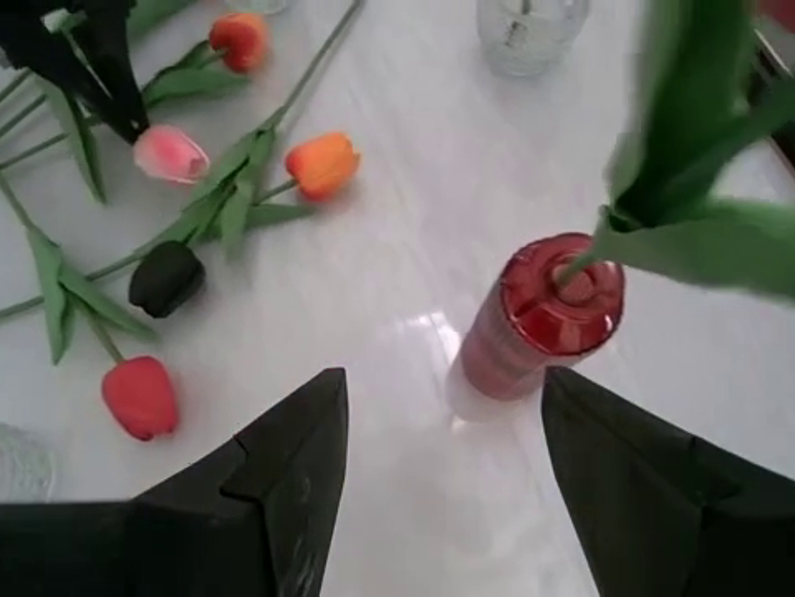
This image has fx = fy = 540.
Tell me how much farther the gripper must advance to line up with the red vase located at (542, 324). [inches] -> 3.8
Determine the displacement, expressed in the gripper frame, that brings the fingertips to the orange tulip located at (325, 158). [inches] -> 2.2 to the left / 0.9 up / 9.5 forward
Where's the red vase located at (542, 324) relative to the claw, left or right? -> right
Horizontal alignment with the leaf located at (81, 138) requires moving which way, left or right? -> left
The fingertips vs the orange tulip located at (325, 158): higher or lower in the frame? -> Lower.
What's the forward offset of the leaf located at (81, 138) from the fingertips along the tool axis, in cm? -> 26.7
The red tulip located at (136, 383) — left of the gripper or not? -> Yes.
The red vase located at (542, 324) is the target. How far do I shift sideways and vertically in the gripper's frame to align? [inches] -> 1.8 to the right / 1.0 down
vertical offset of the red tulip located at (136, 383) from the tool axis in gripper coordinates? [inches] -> 3.3 down
